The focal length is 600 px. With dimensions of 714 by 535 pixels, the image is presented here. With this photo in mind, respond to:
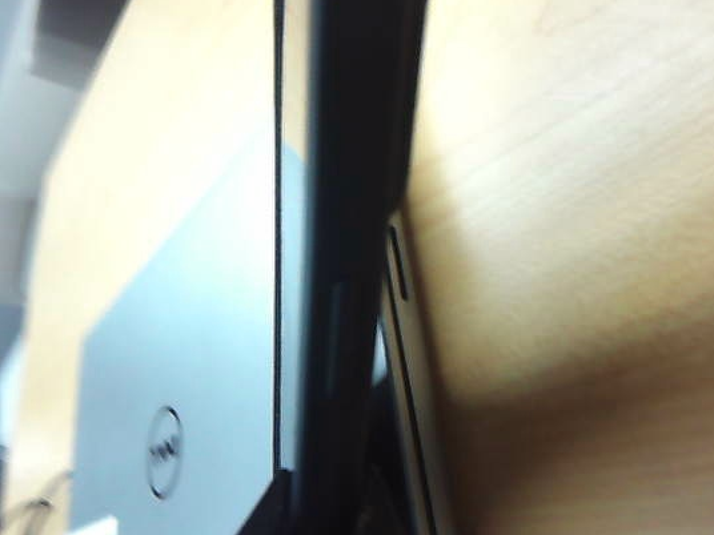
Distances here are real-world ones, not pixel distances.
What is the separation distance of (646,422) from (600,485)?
0.057 feet

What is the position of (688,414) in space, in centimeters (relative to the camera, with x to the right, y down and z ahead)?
(6.5, 2.9, 11.6)

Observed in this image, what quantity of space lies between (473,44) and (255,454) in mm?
145

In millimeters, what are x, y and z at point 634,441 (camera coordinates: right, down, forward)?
(57, 36, 123)

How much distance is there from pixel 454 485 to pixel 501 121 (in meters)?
0.099

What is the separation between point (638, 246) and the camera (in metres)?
0.128

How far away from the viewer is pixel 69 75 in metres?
1.917

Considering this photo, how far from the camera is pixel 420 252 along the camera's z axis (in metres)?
0.184

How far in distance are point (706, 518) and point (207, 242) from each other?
0.690 ft

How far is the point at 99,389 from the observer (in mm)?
347

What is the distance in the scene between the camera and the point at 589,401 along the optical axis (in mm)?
132

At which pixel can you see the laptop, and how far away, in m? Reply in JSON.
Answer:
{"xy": [183, 393], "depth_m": 0.254}

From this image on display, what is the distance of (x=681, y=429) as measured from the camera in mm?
117

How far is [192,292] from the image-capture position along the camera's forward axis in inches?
10.51

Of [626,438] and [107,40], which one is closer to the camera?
[626,438]

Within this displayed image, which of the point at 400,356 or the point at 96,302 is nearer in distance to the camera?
the point at 400,356

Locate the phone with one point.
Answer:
(349, 208)

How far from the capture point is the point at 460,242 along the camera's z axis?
0.558ft

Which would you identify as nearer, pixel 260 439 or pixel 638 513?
pixel 638 513
